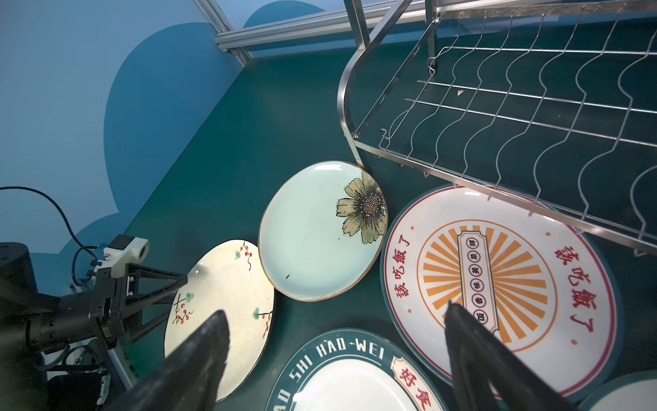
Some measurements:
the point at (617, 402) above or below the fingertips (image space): Below.
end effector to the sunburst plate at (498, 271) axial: 117mm.
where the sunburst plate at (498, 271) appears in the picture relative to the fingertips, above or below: Above.
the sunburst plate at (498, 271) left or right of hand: Right.
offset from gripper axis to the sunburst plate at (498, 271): Right 179mm and down 95mm.
